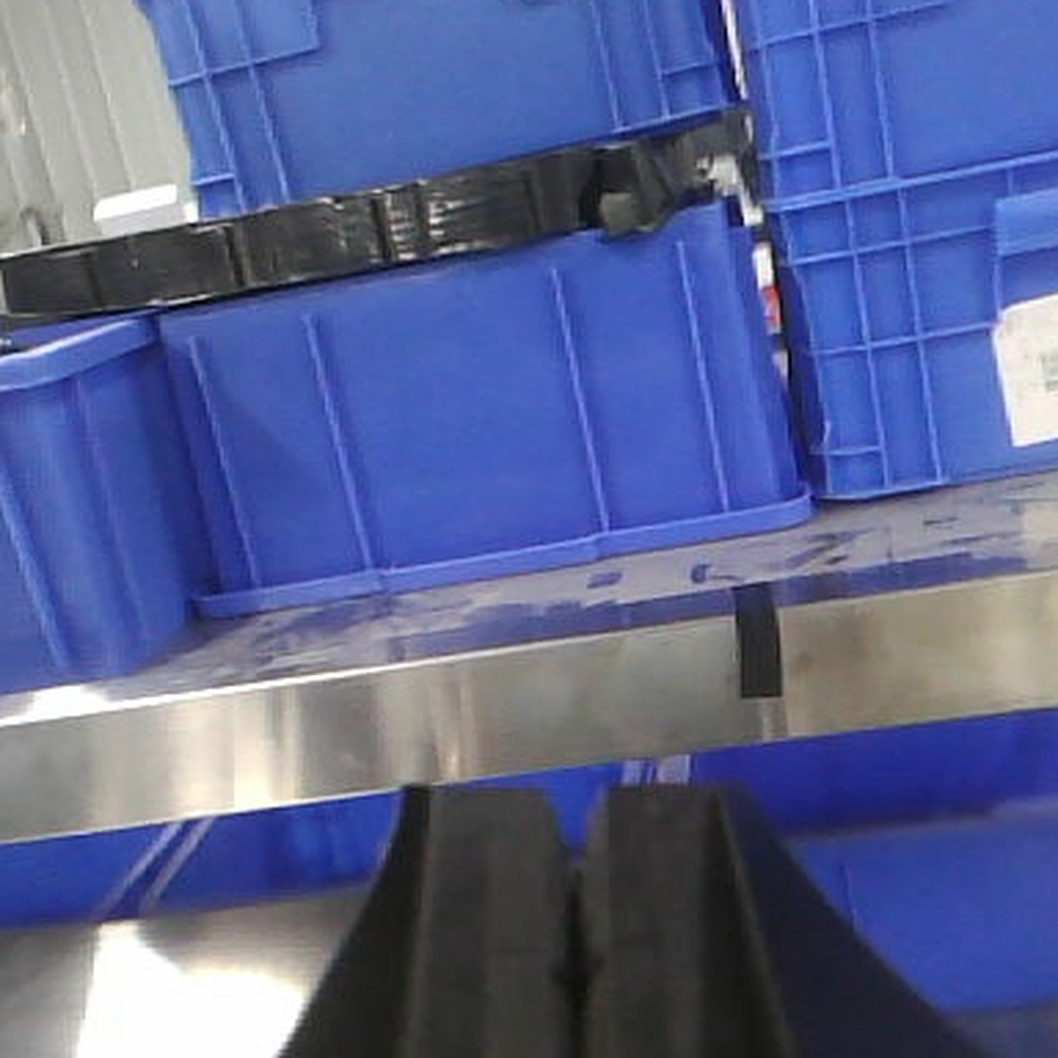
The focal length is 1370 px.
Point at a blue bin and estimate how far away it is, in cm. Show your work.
Position in the image: (560, 403)
Edge pixels: (198, 474), (768, 360)
Apparent size = √((768 - 198)² + (474 - 360)²) = 581 px
Actual size ≈ 30.5 cm
Distance from the camera = focal length · actual size / apparent size = 1370 · 30.5 / 581 = 71.9 cm
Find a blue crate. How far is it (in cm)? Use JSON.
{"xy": [354, 45], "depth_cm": 73.5}
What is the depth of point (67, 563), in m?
0.683
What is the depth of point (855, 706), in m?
0.573
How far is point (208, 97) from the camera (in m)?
0.743
